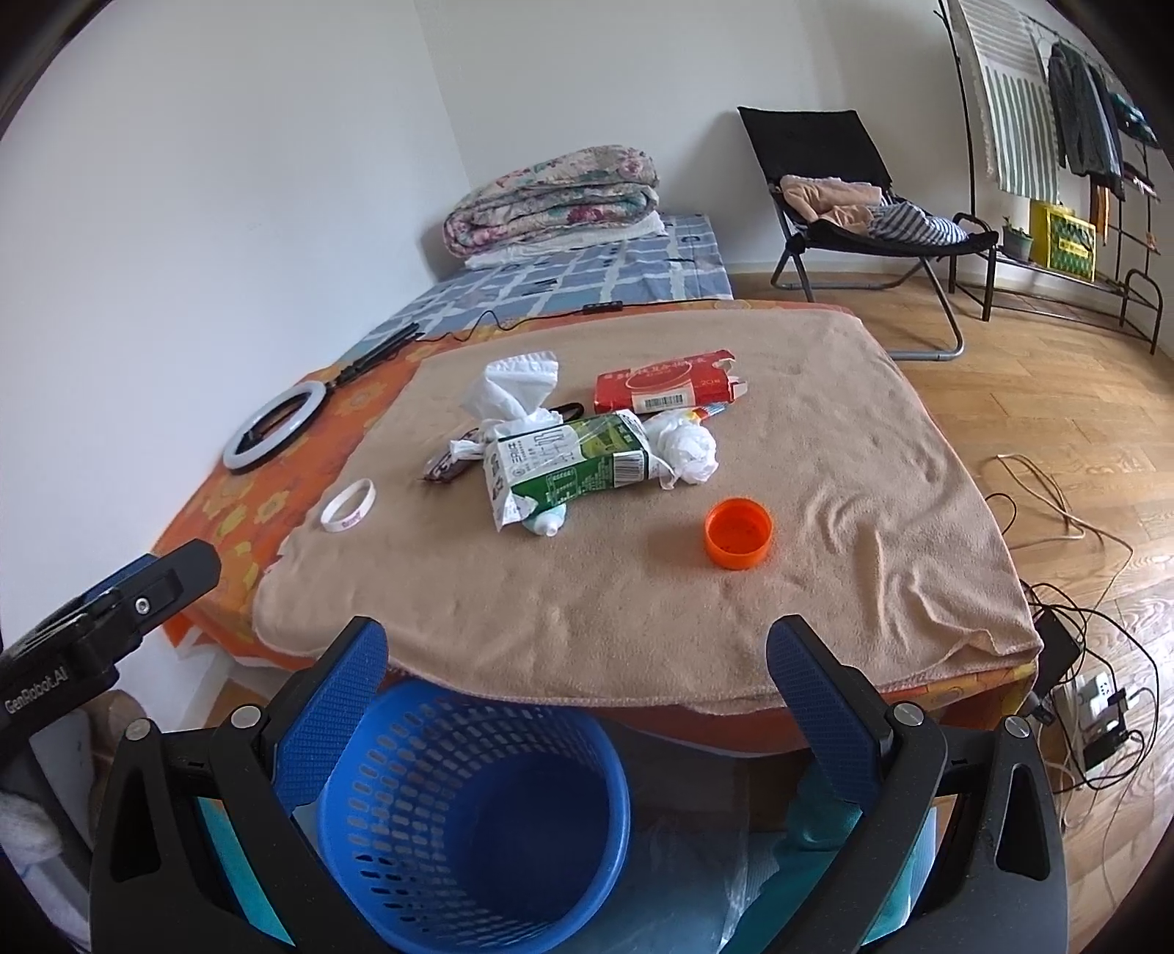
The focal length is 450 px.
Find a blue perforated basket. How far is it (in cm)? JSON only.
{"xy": [475, 823], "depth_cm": 42.2}
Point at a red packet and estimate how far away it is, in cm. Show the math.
Pixel: (698, 379)
Endpoints: (593, 401), (734, 374)
Size in the image = sqrt((734 - 593)^2 + (401 - 374)^2) = 144 px
Actual size ≈ 14.3 cm
Depth = focal length * actual size / size in the image = 450 * 14.3 / 144 = 44.7 cm
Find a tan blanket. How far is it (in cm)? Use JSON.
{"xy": [845, 203], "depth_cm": 99.0}
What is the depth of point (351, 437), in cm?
58.7
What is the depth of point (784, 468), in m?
0.34
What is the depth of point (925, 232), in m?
0.70
